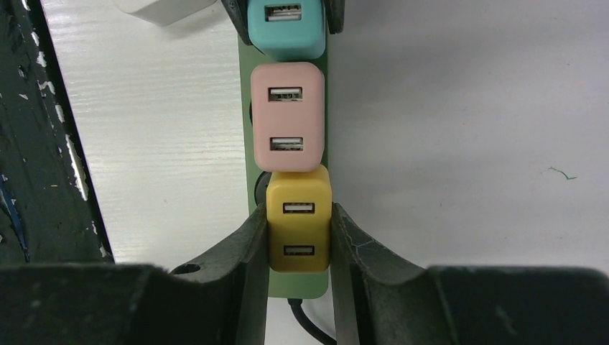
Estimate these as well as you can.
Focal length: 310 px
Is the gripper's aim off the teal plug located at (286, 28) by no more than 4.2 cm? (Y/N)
N
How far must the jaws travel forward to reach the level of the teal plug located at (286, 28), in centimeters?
2.3
